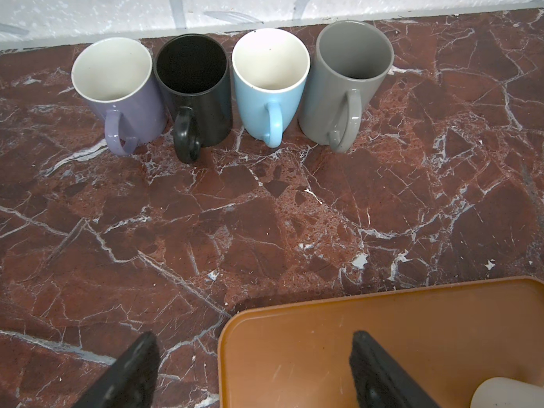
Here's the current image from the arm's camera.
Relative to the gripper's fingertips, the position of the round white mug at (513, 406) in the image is lower.
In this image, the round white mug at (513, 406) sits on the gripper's right.
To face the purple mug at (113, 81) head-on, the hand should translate 6.8 in left and 2.4 in up.
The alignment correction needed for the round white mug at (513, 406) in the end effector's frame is 8.9 in right and 6.5 in down.
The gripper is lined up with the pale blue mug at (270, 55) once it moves 0.9 in right and 3.5 in up.
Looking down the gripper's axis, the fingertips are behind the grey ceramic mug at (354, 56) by 11.0 in.
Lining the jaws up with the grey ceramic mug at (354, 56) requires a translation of 4.7 in right and 3.4 in up.
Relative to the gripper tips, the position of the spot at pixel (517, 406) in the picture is lower.
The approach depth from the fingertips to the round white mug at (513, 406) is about 2.5 in.
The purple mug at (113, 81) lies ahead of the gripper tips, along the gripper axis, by 11.7 in.
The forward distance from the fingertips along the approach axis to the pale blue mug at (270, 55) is 11.3 in.
